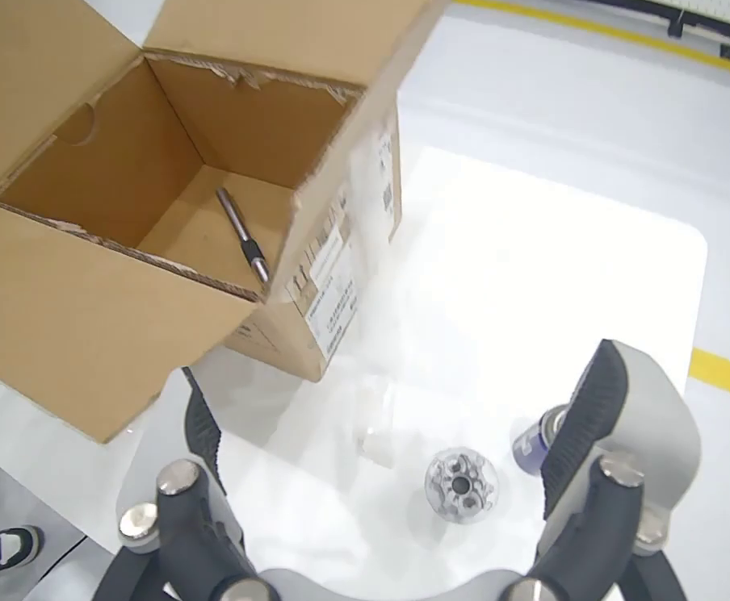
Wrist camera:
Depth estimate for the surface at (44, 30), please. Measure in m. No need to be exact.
0.41 m

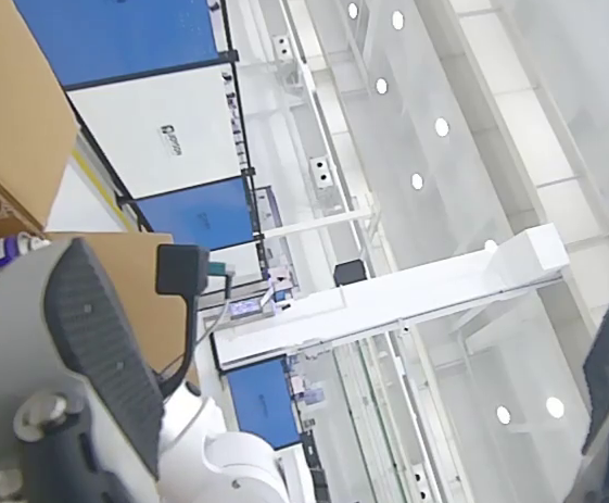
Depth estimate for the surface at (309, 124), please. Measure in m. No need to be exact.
7.21 m

